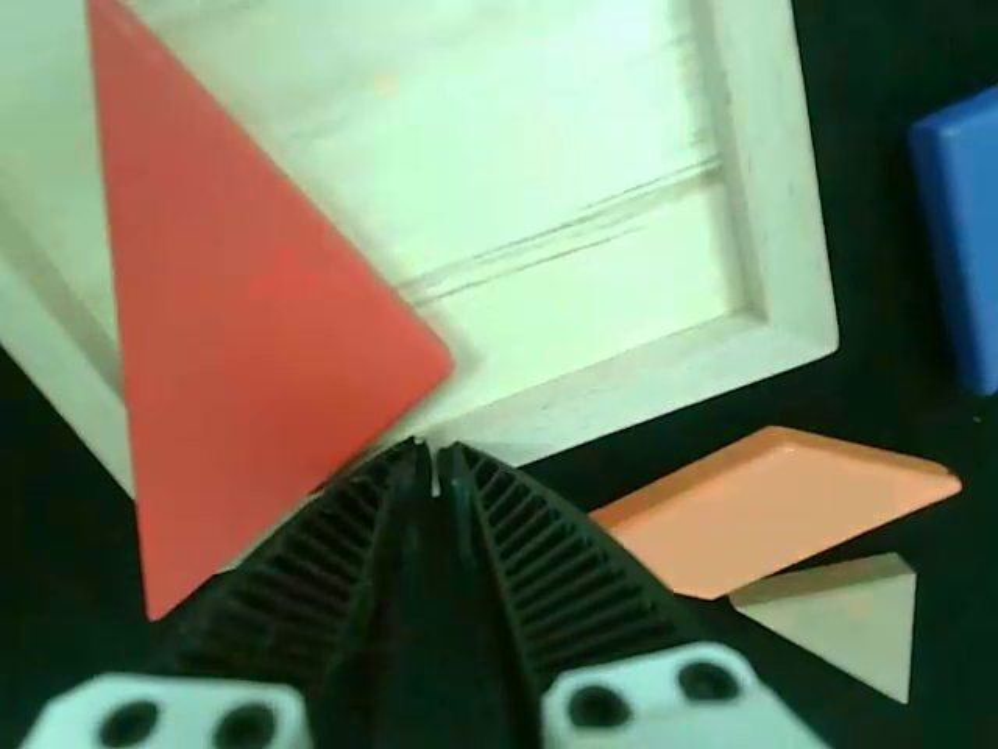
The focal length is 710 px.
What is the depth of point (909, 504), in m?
0.127
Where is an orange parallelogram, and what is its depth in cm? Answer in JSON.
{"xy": [766, 496], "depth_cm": 12.6}
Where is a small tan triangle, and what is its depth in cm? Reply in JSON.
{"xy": [841, 617], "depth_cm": 14.3}
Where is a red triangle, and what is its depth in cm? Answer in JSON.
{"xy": [234, 326], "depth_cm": 11.1}
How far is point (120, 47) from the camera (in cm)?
9.5
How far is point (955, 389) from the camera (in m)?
0.127
